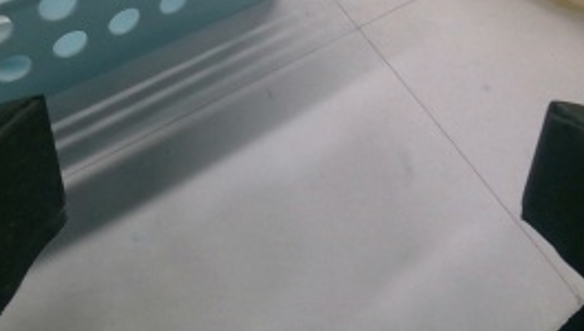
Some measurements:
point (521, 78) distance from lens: 173 mm
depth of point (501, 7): 185 mm
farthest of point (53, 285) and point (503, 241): point (503, 241)
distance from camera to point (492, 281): 141 mm
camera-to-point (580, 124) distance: 77 mm
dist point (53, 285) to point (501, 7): 178 mm
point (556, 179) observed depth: 83 mm
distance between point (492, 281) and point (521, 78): 75 mm
